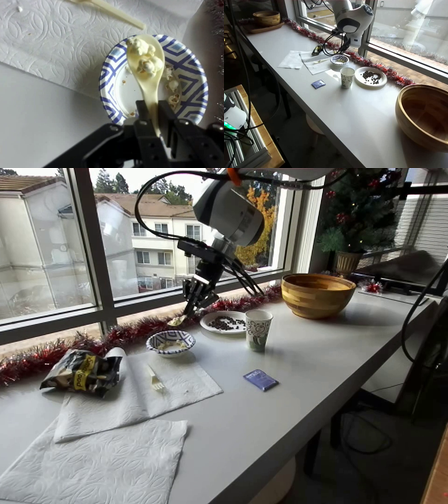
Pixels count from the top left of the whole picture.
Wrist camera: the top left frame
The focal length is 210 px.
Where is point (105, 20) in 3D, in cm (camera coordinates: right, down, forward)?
(-0.9, -9.4, 30.9)

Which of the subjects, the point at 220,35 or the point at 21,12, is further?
the point at 220,35

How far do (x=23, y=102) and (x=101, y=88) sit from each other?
0.349ft

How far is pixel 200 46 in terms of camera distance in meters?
0.330

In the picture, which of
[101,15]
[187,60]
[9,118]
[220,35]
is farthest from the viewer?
[220,35]

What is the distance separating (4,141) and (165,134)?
209 millimetres

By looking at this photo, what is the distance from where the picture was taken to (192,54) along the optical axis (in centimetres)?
28.3

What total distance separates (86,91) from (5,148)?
123 mm

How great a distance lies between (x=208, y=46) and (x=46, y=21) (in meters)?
0.252

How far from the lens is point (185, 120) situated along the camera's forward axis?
0.129m

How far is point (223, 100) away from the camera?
12.39 inches

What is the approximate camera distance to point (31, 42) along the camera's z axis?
28.4 cm

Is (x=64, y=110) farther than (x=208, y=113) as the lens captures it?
No

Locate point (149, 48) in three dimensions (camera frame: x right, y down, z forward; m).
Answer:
(0.034, -0.032, 0.186)

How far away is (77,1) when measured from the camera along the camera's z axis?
30.5 centimetres

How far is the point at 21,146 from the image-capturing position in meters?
0.258

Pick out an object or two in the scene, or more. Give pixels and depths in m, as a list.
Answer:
- pale cream spoon (149, 85): 0.173 m

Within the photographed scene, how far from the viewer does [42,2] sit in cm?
29.6
